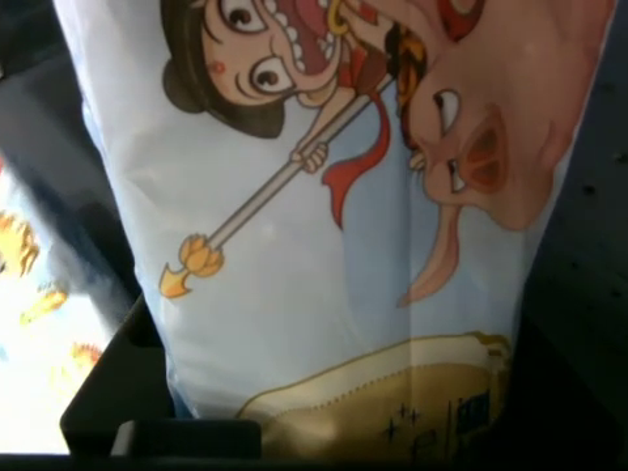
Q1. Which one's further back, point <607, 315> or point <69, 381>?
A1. Point <607, 315>.

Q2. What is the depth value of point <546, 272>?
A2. 0.290 m.

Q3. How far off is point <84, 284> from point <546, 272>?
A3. 0.273 m.

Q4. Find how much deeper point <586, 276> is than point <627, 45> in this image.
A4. 0.074 m.

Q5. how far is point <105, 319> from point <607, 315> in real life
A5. 0.286 m.

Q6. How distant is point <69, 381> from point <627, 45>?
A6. 0.265 m.

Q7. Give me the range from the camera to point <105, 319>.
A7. 0.161 m.

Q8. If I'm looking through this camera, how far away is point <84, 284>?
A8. 0.169 m.

